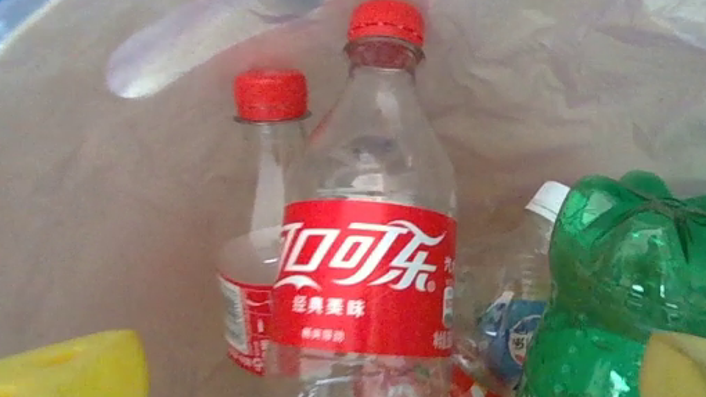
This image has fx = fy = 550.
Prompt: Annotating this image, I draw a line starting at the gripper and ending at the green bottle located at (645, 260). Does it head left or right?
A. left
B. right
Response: B. right

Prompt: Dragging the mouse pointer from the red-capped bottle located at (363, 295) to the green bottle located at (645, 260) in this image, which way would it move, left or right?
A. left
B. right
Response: B. right

